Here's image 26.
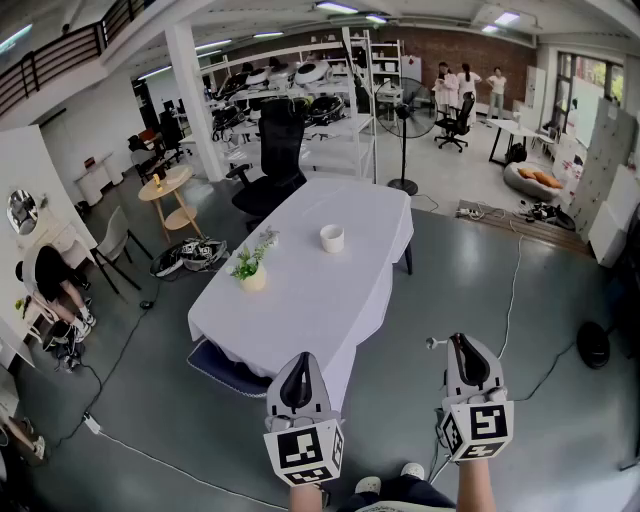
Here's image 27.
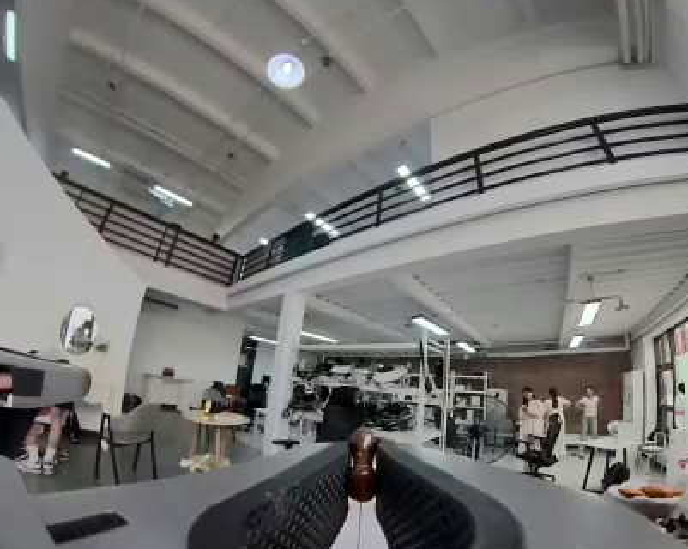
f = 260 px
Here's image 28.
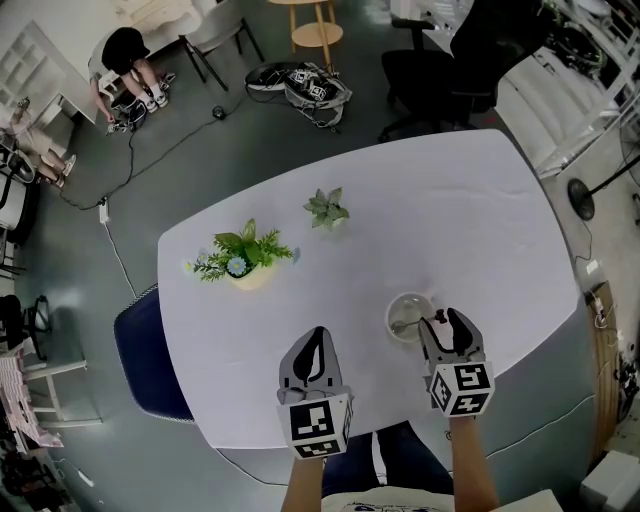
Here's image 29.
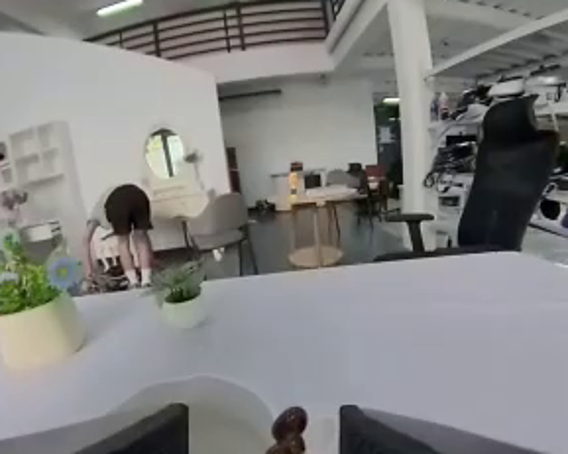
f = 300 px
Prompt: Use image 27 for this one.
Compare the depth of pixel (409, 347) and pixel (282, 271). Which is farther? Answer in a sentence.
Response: Comparing how far pixel (409, 347) and pixel (282, 271) are from the camera, the farther is pixel (282, 271).

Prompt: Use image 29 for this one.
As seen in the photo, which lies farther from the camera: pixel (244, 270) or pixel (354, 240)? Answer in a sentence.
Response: Between pixel (244, 270) and pixel (354, 240), the one lying at greater depth is pixel (354, 240).

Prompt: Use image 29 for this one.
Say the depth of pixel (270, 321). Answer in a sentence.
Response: Pixel (270, 321) appears at a camera distance of 0.40 m.

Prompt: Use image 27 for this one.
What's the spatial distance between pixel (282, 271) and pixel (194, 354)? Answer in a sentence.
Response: As the crow flies, pixel (282, 271) to pixel (194, 354) is 4.25 m.

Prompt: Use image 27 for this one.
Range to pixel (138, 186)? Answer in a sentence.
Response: From the lens, pixel (138, 186) is about 7.89 m away.

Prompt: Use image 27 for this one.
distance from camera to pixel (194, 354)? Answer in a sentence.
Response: The distance from the camera to pixel (194, 354) is 6.43 m.

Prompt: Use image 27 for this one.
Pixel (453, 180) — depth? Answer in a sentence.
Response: As far as I can tell, pixel (453, 180) is 3.08 m from the camera.

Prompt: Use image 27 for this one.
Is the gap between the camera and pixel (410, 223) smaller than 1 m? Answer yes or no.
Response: No.

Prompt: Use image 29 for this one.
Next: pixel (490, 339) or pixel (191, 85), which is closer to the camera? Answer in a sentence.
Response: The nearer to the camera, of pixel (490, 339) and pixel (191, 85), is pixel (490, 339).

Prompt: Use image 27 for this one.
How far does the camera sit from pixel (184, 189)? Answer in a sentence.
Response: Measured from the camera, pixel (184, 189) is 8.72 m away.

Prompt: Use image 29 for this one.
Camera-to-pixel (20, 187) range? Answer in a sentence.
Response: As far as I can tell, pixel (20, 187) is 3.38 m from the camera.

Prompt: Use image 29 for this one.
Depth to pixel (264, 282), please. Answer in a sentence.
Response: From where the picture was taken, pixel (264, 282) is about 0.54 m away.

